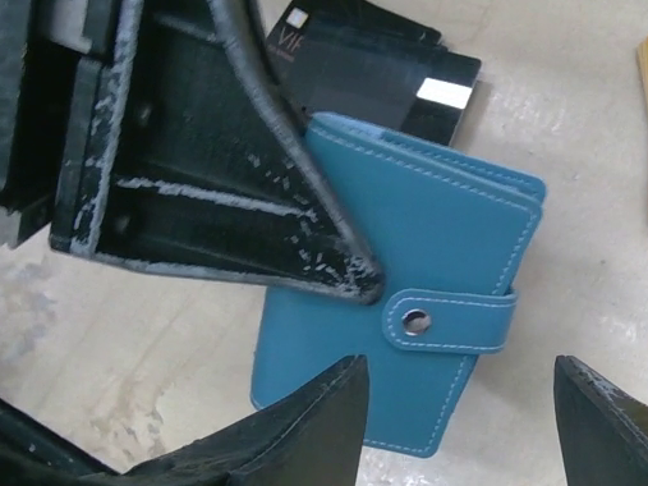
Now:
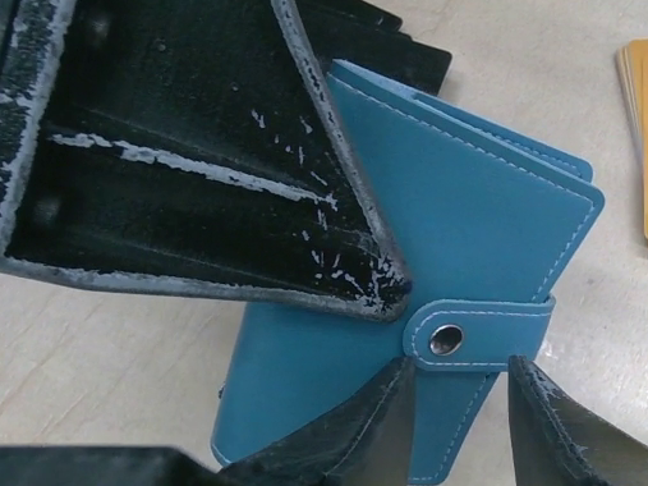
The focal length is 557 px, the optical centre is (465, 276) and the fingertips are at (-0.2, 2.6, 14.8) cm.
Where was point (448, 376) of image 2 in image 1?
[424, 356]
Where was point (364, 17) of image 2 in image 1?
[410, 33]
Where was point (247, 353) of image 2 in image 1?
[271, 322]
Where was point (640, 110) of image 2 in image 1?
out of view
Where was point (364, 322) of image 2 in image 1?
[350, 304]
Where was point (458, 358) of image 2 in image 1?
[429, 340]
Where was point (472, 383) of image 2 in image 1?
[448, 363]
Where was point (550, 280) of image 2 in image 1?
[507, 277]
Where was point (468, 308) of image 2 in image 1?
[433, 297]
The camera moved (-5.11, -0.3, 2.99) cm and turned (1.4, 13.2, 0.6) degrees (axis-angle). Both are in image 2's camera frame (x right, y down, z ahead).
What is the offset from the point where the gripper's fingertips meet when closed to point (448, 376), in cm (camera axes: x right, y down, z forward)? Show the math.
Match in image 1: (424, 356)
Lens distortion: small
Corrected for the turn = (424, 356) rotated by (-1.4, -13.2, -0.6) degrees = (291, 375)
Disparity in x = 291 - 448 = -157 px
Pixels from centre = 291 - 465 = -174 px
Depth = (focal length * move right - pixels from centre * move ahead) / disparity = (557 * (-5.11) - (-174) * 2.99) / (-157) = (-2846.27 - (-520.26)) / (-157) = -2326.01 / (-157) = 14.8 cm
Right of the camera = (x - centre x) * depth / focal length = (448 - 465) * 14.8 / 557 = -0.5 cm
Down from the camera = (y - centre y) * depth / focal length = (376 - 276) * 14.8 / 557 = 2.7 cm
Offset = (right, down, depth) - fingertips = (-0.5, 2.7, 14.8) - (-0.2, 2.6, 14.8) = (-0.3, 0.1, 0.0) cm
Would closing now pinch that exact spot? yes
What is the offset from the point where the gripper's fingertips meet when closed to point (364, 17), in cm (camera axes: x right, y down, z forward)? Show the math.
Match in image 1: (410, 33)
Lens distortion: small
Corrected for the turn = (410, 33) rotated by (-1.4, -13.2, -0.6) degrees = (274, 38)
Disparity in x = 274 - 364 = -90 px
Pixels from centre = 274 - 465 = -191 px
Depth = (focal length * move right - pixels from centre * move ahead) / disparity = (557 * (-5.11) - (-191) * 2.99) / (-90) = (-2846.27 - (-571.09)) / (-90) = -2275.18 / (-90) = 25.3 cm
Right of the camera = (x - centre x) * depth / focal length = (364 - 465) * 25.3 / 557 = -4.6 cm
Down from the camera = (y - centre y) * depth / focal length = (17 - 276) * 25.3 / 557 = -11.8 cm
Offset = (right, down, depth) - fingertips = (-4.6, -11.8, 25.3) - (-0.2, 2.6, 14.8) = (-4.4, -14.4, 10.5) cm
Would closing now pinch that exact spot? no
